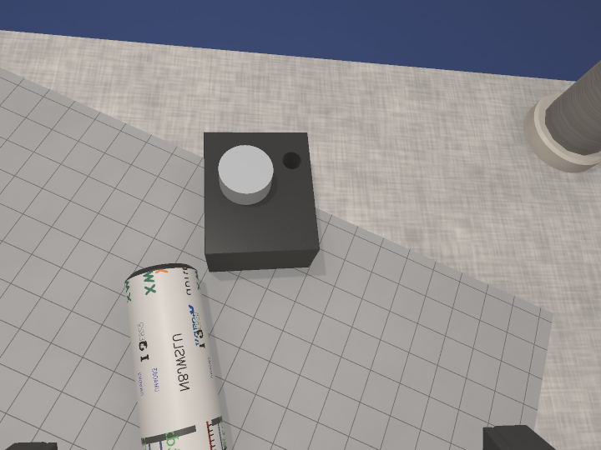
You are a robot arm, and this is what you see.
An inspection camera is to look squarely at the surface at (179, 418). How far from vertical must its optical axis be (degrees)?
4
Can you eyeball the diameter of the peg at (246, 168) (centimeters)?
4.0
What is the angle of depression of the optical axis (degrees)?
68
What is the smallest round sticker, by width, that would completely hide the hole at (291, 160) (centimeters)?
1.6
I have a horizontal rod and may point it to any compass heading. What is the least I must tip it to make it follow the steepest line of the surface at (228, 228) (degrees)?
0
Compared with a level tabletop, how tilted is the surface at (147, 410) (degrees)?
42
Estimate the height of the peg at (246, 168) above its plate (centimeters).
2.1
